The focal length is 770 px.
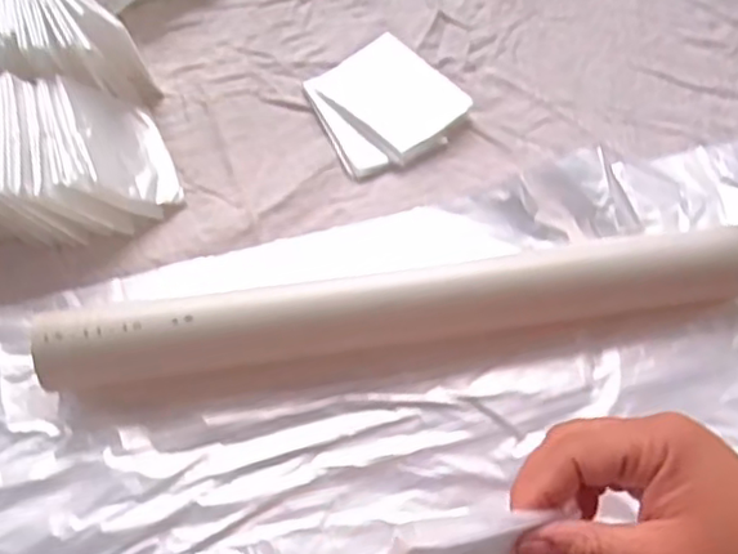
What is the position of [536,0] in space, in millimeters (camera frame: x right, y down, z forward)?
(121, -200, 550)

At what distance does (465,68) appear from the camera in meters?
0.517

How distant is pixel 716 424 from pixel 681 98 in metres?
0.233

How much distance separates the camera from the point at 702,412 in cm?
37.5

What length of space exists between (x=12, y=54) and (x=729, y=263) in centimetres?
41.3

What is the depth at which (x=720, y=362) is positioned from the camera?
1.277 feet

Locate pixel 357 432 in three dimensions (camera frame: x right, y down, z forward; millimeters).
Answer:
(-6, 76, 376)

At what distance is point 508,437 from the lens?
374mm

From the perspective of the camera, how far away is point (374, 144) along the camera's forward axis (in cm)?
47.8

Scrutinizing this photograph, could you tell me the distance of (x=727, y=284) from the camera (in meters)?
0.389

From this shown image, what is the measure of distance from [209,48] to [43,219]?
0.181m

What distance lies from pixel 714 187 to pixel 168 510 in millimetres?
351

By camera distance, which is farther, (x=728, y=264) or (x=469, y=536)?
(x=728, y=264)

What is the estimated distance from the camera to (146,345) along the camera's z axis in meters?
0.366

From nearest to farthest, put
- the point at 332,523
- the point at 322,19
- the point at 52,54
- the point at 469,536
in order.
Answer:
the point at 469,536 < the point at 332,523 < the point at 52,54 < the point at 322,19

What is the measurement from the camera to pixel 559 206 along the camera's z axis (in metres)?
0.431

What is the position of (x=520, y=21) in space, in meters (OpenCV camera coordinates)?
(0.108, -0.182, 0.540)

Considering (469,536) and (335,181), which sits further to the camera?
(335,181)

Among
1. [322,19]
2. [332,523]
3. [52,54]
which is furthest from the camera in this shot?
[322,19]

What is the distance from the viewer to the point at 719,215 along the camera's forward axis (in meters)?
0.436

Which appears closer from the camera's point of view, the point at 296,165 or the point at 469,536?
the point at 469,536

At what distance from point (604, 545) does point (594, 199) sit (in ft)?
0.690

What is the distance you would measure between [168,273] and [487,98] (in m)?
0.234
